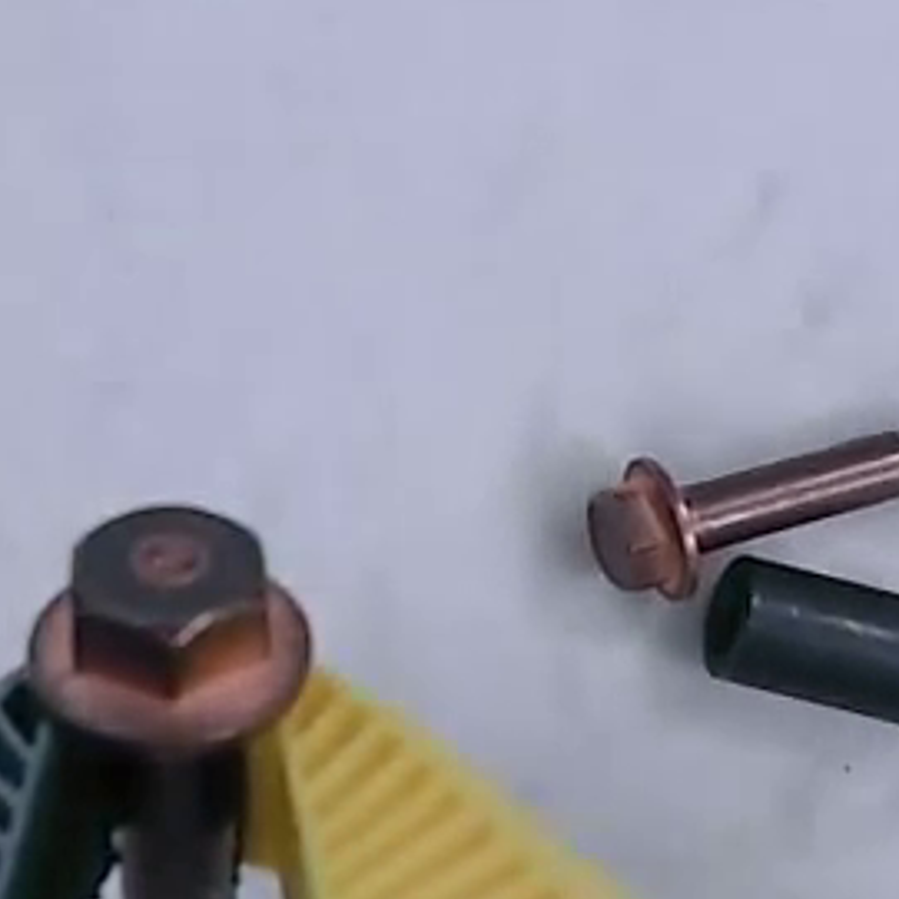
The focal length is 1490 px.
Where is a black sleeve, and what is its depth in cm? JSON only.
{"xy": [844, 645], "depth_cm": 20.3}
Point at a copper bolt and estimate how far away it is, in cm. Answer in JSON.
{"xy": [170, 622], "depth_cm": 10.6}
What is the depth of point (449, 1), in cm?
23.4
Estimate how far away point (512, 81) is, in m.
0.232
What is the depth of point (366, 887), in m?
0.099
